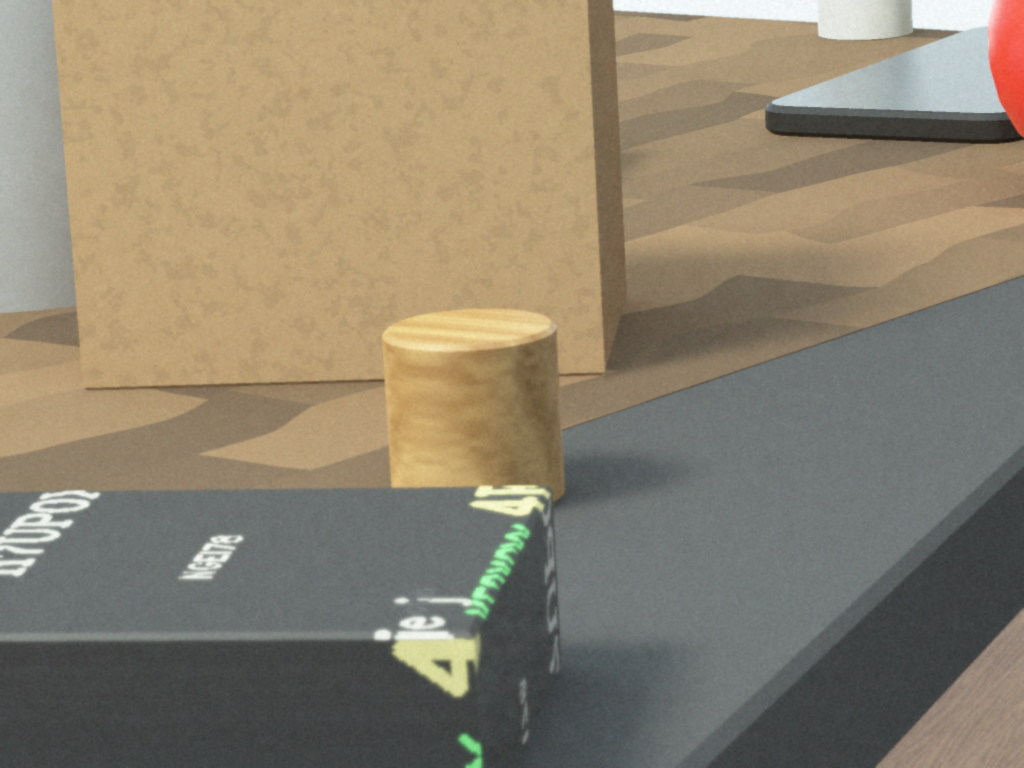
Need depth of the cylinder located at [474, 400] from the camera. (Unit: millimeters)

About 619 mm.

Could you tell me how far apart the phone located at [905, 99] and the cylinder located at [474, 400] really are? (Unit: millimeters)

About 394 mm.

Range to the point at [150, 13]? (Unit: millimeters)

About 715 mm.

